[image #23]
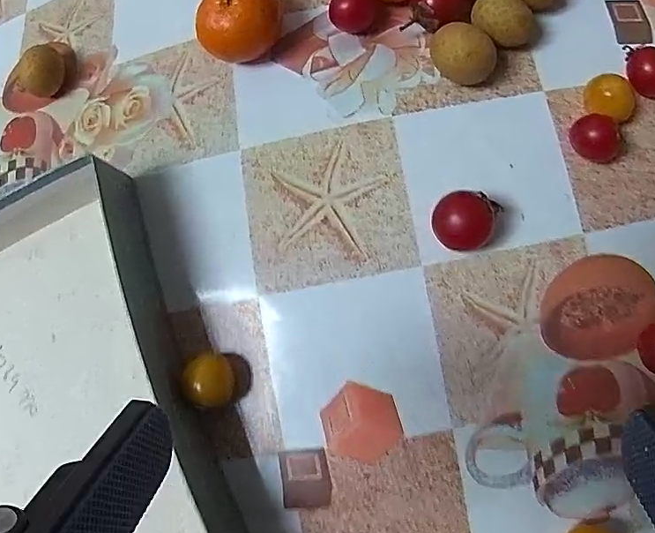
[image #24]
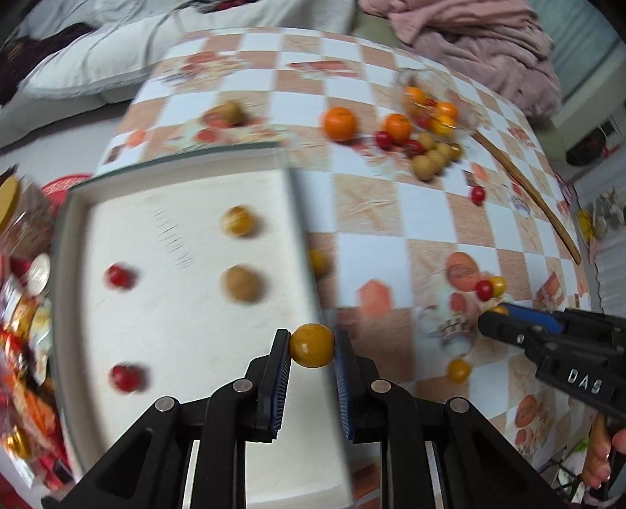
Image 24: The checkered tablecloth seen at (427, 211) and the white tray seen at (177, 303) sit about 244 millimetres from each other.
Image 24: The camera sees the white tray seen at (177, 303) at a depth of 171 millimetres.
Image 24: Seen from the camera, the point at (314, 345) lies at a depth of 106 millimetres.
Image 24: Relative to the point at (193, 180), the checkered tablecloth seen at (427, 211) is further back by 35 millimetres.
